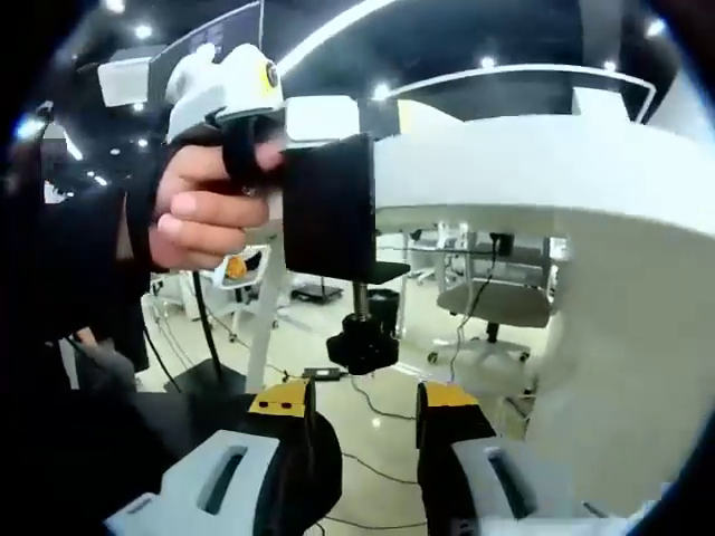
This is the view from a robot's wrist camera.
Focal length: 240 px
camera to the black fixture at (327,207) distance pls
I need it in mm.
88 mm
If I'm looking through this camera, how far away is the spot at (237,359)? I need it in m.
1.113 m
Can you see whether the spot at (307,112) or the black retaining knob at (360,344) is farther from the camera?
The black retaining knob at (360,344)
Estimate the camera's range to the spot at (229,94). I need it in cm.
8.4 cm
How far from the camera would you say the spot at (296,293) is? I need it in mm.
2261 mm
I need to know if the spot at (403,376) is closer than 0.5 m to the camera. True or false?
False
